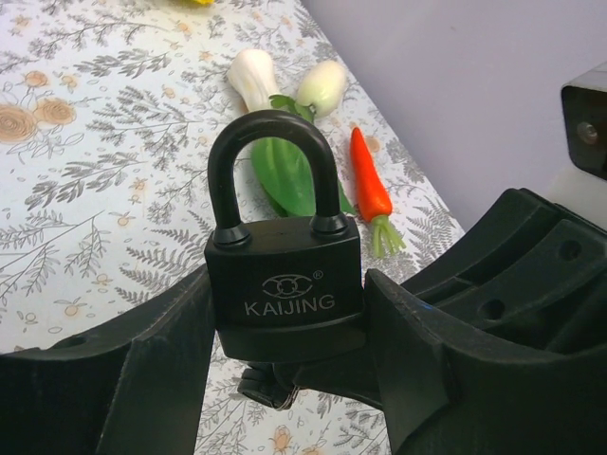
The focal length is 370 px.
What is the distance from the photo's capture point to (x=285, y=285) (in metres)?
0.12

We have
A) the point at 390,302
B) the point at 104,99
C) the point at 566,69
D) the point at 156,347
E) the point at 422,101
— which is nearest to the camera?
the point at 156,347

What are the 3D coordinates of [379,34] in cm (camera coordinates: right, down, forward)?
(14.0, -32.9, 61.9)

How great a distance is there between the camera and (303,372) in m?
0.15

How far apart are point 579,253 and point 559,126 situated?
0.50 meters

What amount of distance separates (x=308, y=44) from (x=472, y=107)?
281 mm

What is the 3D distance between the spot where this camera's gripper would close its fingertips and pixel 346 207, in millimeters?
285

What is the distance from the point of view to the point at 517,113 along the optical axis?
1.773 ft

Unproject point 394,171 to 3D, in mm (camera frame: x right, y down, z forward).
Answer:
(155, -95, 590)

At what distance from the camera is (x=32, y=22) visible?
1.214ft

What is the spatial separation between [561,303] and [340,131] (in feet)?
1.52

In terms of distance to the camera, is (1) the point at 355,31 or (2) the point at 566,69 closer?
(2) the point at 566,69

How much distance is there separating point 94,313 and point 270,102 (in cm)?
27.2

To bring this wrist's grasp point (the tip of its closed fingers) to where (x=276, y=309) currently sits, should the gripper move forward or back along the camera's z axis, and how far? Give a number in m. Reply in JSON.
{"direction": "back", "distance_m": 0.022}

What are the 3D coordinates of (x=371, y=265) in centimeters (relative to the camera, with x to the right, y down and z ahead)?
(9.7, 4.5, 47.9)

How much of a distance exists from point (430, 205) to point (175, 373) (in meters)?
0.57

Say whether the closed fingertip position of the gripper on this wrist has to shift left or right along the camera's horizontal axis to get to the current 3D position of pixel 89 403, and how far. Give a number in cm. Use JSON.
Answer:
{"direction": "left", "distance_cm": 3.0}

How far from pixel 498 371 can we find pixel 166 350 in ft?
0.23

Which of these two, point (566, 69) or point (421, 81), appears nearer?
point (566, 69)

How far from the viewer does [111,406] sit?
62 millimetres

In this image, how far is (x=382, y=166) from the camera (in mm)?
579

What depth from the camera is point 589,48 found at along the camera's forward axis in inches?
18.32

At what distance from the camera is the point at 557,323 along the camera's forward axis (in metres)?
0.13

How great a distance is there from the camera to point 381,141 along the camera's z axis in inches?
23.78

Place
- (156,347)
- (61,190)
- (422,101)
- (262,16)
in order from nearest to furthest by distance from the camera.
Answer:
(156,347)
(61,190)
(262,16)
(422,101)

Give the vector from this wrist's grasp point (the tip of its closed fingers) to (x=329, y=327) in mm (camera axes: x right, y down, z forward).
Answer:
(13, 16, -19)

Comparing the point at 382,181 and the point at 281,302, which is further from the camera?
the point at 382,181
